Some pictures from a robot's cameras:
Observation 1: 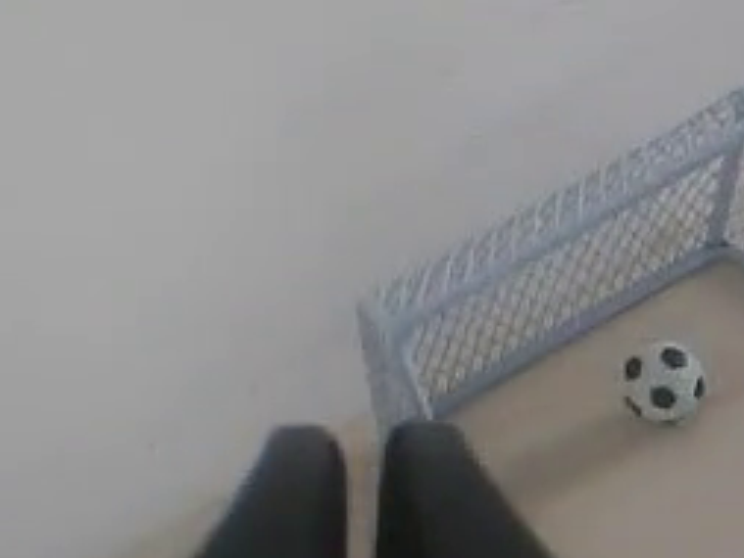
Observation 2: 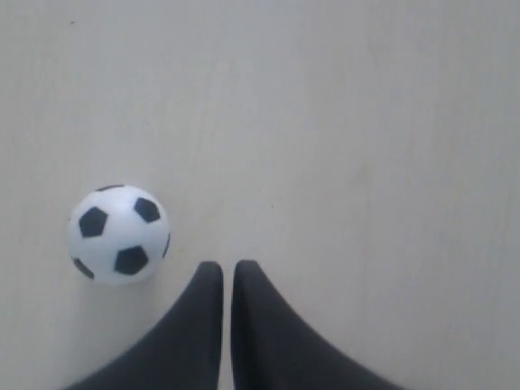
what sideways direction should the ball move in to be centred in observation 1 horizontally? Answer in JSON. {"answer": "left"}
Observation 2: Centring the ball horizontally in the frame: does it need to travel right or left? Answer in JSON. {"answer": "right"}
